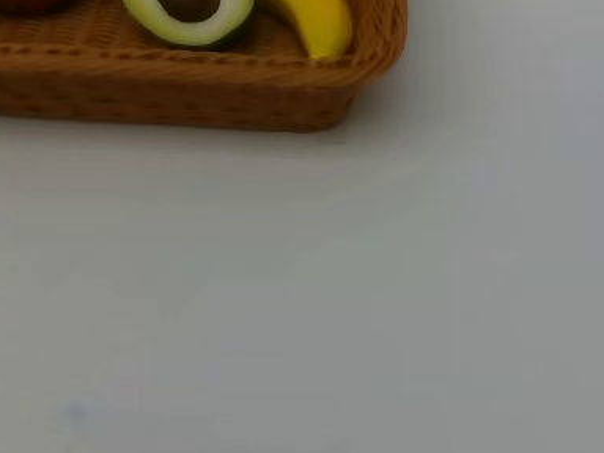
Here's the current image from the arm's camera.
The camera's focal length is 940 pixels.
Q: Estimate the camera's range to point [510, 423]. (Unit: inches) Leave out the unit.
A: 16.6
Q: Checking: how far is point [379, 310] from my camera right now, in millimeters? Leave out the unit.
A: 465
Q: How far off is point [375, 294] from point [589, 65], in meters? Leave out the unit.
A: 0.237
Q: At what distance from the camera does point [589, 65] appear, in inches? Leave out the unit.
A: 23.6
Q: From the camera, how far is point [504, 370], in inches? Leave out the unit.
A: 17.3
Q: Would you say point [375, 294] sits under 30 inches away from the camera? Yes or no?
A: yes
